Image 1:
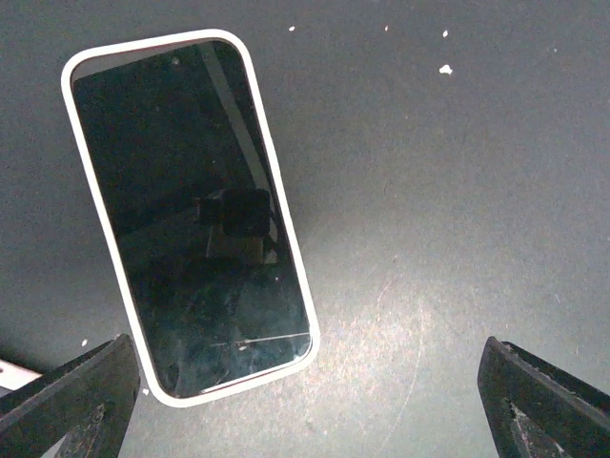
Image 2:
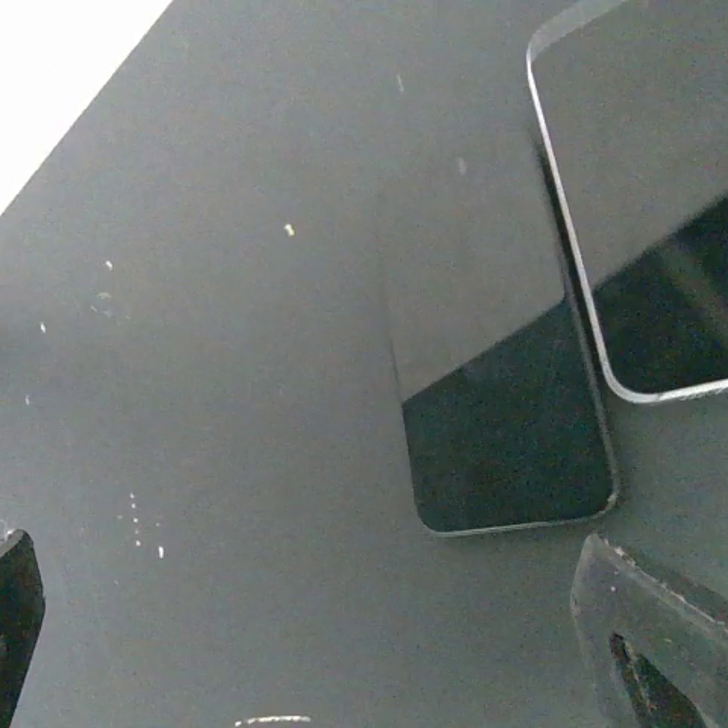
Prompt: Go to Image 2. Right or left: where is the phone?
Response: Right.

